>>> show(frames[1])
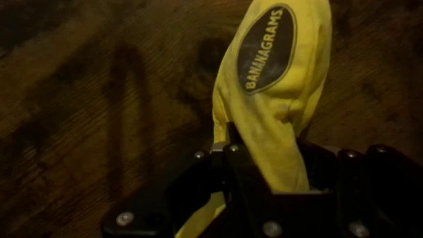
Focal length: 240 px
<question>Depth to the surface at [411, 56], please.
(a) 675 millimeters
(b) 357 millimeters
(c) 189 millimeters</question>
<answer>(c)</answer>
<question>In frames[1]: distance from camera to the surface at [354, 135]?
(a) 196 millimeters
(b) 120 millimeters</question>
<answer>(a)</answer>
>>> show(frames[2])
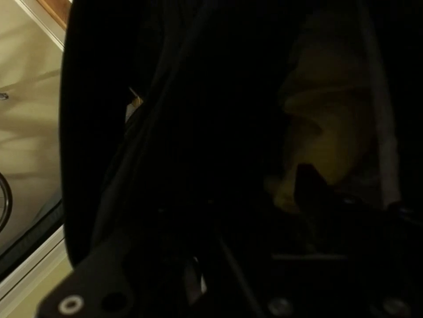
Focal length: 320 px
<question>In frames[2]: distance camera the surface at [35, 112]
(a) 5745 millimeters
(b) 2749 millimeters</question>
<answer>(b)</answer>
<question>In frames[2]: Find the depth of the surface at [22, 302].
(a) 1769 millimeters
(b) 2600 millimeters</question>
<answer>(a)</answer>
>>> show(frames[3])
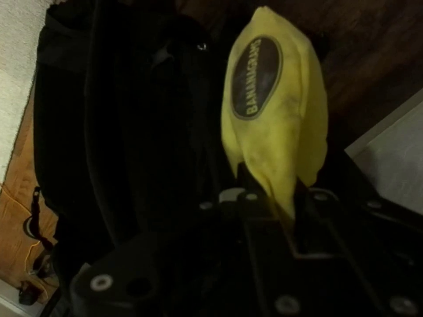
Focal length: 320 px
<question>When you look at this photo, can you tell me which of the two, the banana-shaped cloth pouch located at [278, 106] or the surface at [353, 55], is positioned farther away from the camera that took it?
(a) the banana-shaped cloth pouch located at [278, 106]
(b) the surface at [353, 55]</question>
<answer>(b)</answer>
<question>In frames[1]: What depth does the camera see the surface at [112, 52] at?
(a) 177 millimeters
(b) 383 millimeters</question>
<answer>(a)</answer>
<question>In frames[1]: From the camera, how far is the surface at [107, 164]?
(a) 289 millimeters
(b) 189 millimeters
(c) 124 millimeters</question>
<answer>(b)</answer>
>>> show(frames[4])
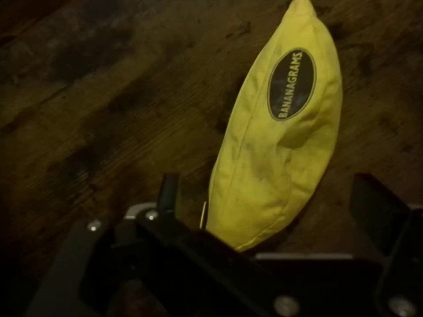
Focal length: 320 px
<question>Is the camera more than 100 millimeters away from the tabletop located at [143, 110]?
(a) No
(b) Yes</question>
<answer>(b)</answer>
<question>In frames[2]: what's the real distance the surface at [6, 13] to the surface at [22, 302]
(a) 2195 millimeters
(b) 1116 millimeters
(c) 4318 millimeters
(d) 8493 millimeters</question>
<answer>(a)</answer>
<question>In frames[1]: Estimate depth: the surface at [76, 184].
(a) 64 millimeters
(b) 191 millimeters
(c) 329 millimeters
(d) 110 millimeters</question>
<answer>(b)</answer>
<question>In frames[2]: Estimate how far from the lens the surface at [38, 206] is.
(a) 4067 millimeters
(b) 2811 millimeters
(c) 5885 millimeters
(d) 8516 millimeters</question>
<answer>(b)</answer>
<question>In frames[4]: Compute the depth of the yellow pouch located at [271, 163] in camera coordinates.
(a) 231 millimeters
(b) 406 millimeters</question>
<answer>(a)</answer>
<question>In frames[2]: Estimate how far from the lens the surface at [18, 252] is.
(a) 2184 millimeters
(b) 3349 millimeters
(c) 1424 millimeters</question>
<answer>(a)</answer>
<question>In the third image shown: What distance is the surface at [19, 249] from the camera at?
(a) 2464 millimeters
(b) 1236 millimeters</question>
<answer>(a)</answer>
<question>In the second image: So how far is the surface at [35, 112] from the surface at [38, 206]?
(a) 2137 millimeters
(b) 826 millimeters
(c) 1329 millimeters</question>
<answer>(b)</answer>
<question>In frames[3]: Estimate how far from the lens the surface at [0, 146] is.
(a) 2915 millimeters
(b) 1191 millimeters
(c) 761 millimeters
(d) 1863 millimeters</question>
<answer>(d)</answer>
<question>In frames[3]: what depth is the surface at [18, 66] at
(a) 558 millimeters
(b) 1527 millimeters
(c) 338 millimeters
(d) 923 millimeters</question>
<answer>(b)</answer>
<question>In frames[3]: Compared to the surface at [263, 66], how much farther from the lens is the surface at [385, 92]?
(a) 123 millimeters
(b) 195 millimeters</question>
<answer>(b)</answer>
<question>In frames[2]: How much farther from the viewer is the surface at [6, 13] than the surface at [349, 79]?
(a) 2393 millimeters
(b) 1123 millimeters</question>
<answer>(a)</answer>
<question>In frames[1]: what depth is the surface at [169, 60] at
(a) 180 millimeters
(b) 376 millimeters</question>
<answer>(a)</answer>
